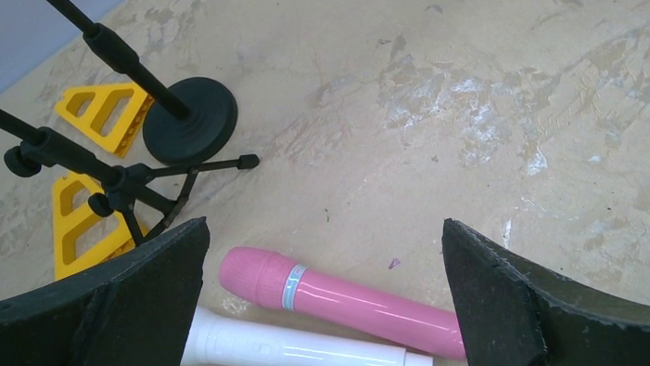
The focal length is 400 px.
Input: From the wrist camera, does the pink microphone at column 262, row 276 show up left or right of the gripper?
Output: left
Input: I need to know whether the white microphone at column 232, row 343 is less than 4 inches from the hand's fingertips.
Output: nope
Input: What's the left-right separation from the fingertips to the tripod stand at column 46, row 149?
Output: left 7.4 inches
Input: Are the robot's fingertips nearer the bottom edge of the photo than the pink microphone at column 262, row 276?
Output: nope
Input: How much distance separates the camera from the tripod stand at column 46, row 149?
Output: roughly 10.1 inches
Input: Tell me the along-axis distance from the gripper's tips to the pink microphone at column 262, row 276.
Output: roughly 2.4 inches
